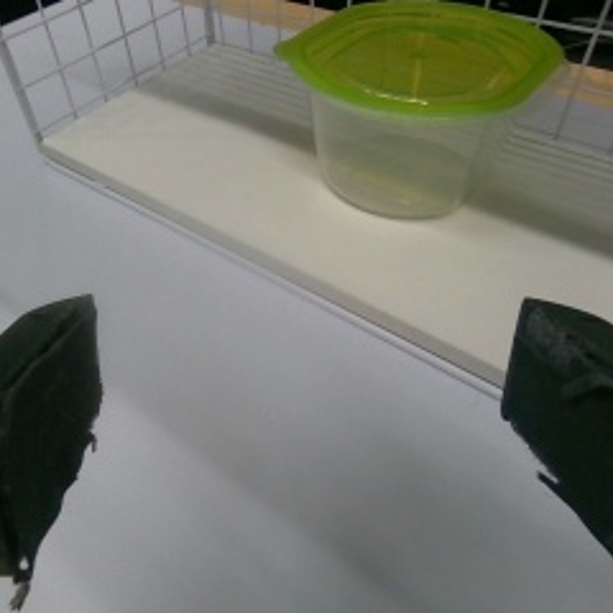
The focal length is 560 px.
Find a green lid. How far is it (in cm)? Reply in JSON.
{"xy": [440, 60], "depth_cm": 23.9}
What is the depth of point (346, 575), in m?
0.17
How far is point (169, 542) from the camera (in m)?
0.17
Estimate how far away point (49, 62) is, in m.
0.43
